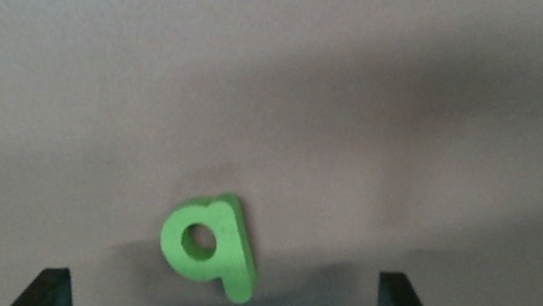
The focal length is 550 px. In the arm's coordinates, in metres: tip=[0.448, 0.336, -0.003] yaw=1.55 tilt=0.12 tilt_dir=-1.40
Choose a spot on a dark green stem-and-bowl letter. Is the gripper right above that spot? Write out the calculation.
Dark green stem-and-bowl letter: at (208, 246)
Going straight down, the gripper lands at: (230, 286)
Gap right in the image ~ -0.007 m
Gap up in the image ~ 0.011 m
Image right, in the arm's axes = (cos(yaw), sin(yaw)) = (cos(1.55), sin(1.55)) = (0.021, 1.000)
Image up, in the arm's axes = (-sin(yaw), cos(yaw)) = (-1.000, 0.021)
Move = gap right * image right + gap up * image up = -0.007 * (0.021, 1.000) + 0.011 * (-1.000, 0.021) = (-0.011, -0.007) m
New position = tip + move = (0.448, 0.336) + (-0.011, -0.007) = (0.437, 0.329) m
Length of the move = sqrt((-0.011)**2 + (-0.007)**2) = 0.013 m
Lined up (within 0.02 m)? 0.013 < 0.02, so yes
